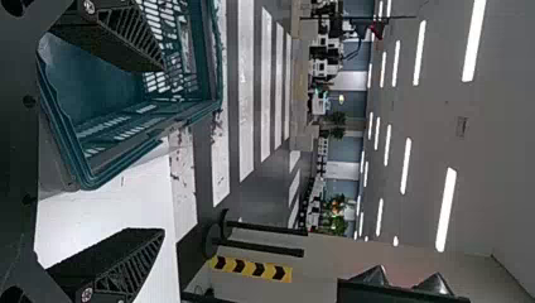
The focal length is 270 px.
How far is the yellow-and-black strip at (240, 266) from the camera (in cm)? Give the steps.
Real size ≈ 77.7 cm
Edges: (210, 262), (290, 275)
Apparent size = √((290 - 210)² + (275 - 262)²) = 81 px
Distance from the camera = focal length · real size / apparent size = 270 · 77.7 / 81 = 259.0 cm
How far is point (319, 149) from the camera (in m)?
14.238
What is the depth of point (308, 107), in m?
9.233
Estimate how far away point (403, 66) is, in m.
7.032
